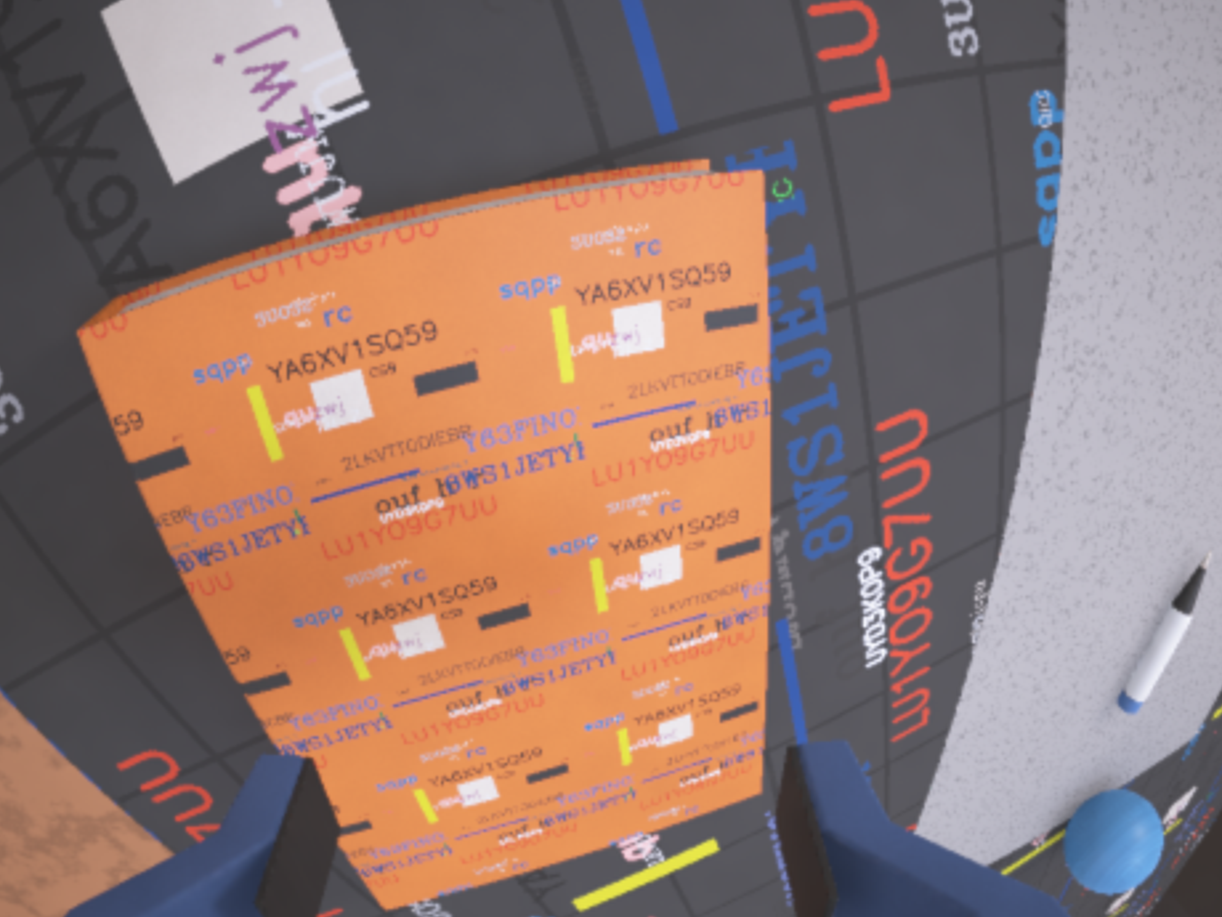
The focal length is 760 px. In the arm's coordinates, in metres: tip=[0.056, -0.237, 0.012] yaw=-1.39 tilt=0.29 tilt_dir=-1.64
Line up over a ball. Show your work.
Ball: at (1114, 841)
Spot straight below the gripper: (487, 601)
Error right in the picture ≈ 0.322 m
Error up in the picture ≈ -0.252 m
Picture right, in the arm's axes = (cos(yaw), sin(yaw)) = (cos(-1.39), sin(-1.39)) = (0.180, -0.984)
Picture up, in the arm's axes = (-sin(yaw), cos(yaw)) = (0.984, 0.180)
Move = error right · picture right + error up · picture up = 0.322 · (0.180, -0.984) + (-0.252) · (0.984, 0.180) = (-0.190, -0.362) m
Target = tip + move = (0.056, -0.237) + (-0.190, -0.362) = (-0.134, -0.599) m
Length of the move = √((-0.190)² + (-0.362)²) = 0.409 m
Lined up already (within 0.02 m)? 0.409 ≥ 0.02, so no
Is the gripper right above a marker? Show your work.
Marker: at (1162, 641)
Spot straight below the gripper: (487, 601)
Error right in the picture ≈ 0.308 m
Error up in the picture ≈ -0.117 m
Picture right, in the arm's axes = (cos(yaw), sin(yaw)) = (cos(-1.39), sin(-1.39)) = (0.180, -0.984)
Picture up, in the arm's axes = (-sin(yaw), cos(yaw)) = (0.984, 0.180)
Move = error right · picture right + error up · picture up = 0.308 · (0.180, -0.984) + (-0.117) · (0.984, 0.180) = (-0.060, -0.324) m
Target = tip + move = (0.056, -0.237) + (-0.060, -0.324) = (-0.004, -0.561) m
Length of the move = √((-0.060)² + (-0.324)²) = 0.330 m
Lined up (within 0.02 m)? 0.330 ≥ 0.02, so no
